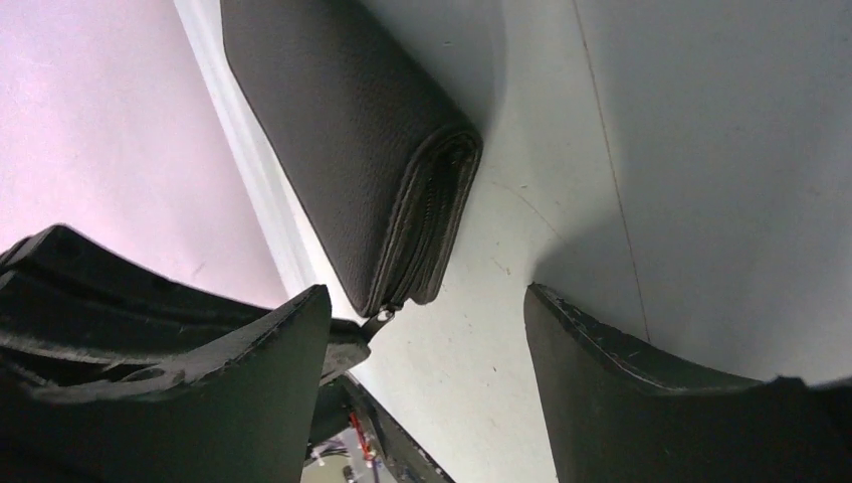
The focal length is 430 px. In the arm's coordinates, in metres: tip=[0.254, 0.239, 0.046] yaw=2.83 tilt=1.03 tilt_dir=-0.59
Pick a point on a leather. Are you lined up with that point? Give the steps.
Leather: pixel (362, 121)
Spot straight below the gripper: (498, 262)
Error right in the image ≈ -0.043 m
Error up in the image ≈ 0.048 m
Image right, in the arm's axes = (cos(yaw), sin(yaw)) = (cos(2.83), sin(2.83)) = (-0.952, 0.307)
Image up, in the arm's axes = (-sin(yaw), cos(yaw)) = (-0.307, -0.952)
Move = error right × image right + error up × image up = -0.043 × (-0.952, 0.307) + 0.048 × (-0.307, -0.952) = (0.026, -0.059) m
Goal = tip + move = (0.254, 0.239) + (0.026, -0.059) = (0.280, 0.180) m
Distance to move = √(0.026² + (-0.059)²) = 0.064 m
Lined up (within 0.02 m)? 0.064 ≥ 0.02, so no
